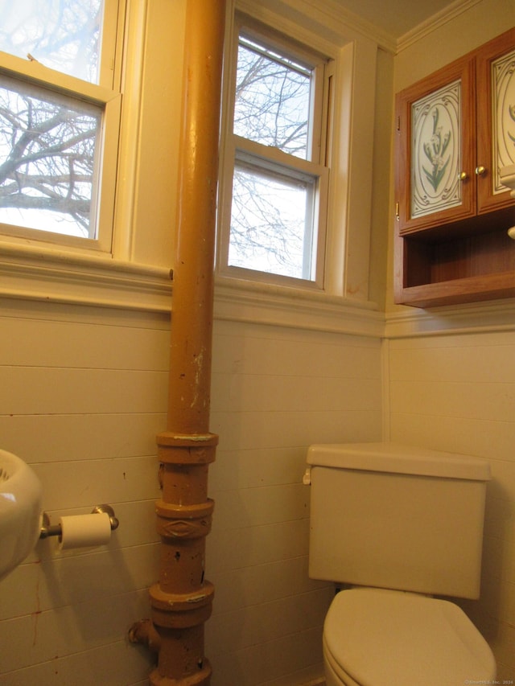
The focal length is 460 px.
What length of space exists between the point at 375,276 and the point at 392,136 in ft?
1.92

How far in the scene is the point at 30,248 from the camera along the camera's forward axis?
1.09 m

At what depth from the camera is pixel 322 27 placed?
5.50ft

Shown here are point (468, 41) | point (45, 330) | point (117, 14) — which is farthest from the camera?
point (468, 41)

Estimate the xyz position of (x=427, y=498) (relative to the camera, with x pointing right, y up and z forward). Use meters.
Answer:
(0.48, -0.44, 1.30)

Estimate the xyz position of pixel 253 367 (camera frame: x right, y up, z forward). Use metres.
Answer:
(-0.01, -0.08, 1.46)

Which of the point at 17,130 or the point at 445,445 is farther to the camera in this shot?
the point at 445,445

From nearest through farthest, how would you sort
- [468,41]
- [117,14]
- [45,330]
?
[45,330]
[117,14]
[468,41]

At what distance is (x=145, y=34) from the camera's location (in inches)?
51.1

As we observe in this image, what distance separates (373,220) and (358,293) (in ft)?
1.03

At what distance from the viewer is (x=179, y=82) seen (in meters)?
1.35

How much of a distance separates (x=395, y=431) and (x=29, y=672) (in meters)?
1.31

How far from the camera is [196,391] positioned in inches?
47.5

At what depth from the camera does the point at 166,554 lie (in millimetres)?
1171

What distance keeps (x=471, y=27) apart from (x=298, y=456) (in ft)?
5.21

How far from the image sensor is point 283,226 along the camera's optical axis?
1677 mm

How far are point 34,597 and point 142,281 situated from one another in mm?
814

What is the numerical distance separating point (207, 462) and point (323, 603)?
2.44 feet

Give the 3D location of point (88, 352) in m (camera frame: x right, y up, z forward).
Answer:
(-0.44, -0.02, 1.19)

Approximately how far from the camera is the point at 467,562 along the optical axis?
1.27 meters

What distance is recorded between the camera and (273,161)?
1632 mm

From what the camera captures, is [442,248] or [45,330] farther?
[442,248]

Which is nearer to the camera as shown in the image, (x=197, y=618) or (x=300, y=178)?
(x=197, y=618)
